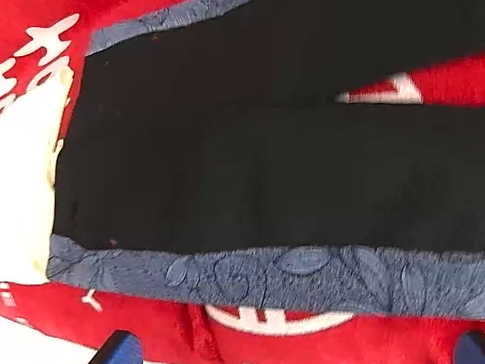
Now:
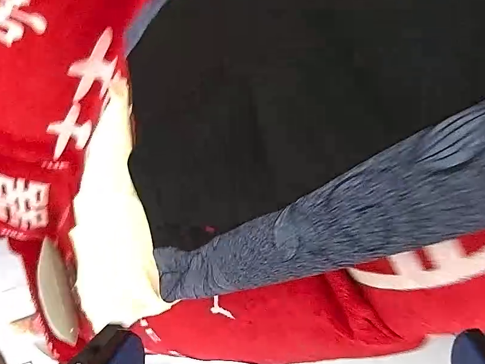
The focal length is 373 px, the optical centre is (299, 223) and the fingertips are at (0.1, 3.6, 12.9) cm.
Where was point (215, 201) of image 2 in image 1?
[130, 228]
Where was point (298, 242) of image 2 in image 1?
[183, 279]
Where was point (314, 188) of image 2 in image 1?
[208, 252]
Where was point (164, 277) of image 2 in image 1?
[54, 260]
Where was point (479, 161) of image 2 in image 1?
[313, 276]
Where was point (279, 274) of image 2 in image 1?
[158, 294]
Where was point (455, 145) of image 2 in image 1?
[302, 263]
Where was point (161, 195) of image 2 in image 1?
[80, 202]
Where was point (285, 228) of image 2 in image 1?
[179, 267]
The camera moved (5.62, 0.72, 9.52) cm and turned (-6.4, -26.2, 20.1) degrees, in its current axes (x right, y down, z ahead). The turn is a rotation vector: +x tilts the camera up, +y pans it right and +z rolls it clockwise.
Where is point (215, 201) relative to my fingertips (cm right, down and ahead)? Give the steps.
In image 1: (130, 228)
Lens distortion: too large to triangulate
Depth: about 23.6 cm
Right of the camera = (x - centre x) * depth / focal length = (215 - 299) * 23.6 / 373 = -5.3 cm
Down from the camera = (y - centre y) * depth / focal length = (201 - 223) * 23.6 / 373 = -1.4 cm
Offset = (right, down, depth) - fingertips = (-5.3, -1.4, 23.6) - (0.1, 3.6, 12.9) = (-5.4, -5.0, 10.7) cm
If I closed now, would that point be between the fingertips? no
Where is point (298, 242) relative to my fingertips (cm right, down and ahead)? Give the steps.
In image 1: (183, 279)
Lens distortion: small
Without the rotation = (183, 279) rotated by (6.4, 26.2, -20.1) degrees = (373, 242)
Parallax in x = 373 - 298 = 75 px
Pixels from centre = 373 - 299 = 74 px
Depth = (focal length * move right - pixels from centre * move ahead) / parallax = (373 * 5.62 - 74 * 9.52) / 75 = (2096.26 - 704.48) / 75 = 1391.78 / 75 = 18.6 cm
Right of the camera = (x - centre x) * depth / focal length = (298 - 299) * 18.6 / 373 = 0.0 cm
Down from the camera = (y - centre y) * depth / focal length = (242 - 223) * 18.6 / 373 = 0.9 cm
Offset = (right, down, depth) - fingertips = (0.0, 0.9, 18.6) - (0.1, 3.6, 12.9) = (-0.1, -2.7, 5.7) cm
If I closed now, would that point be between the fingertips? no
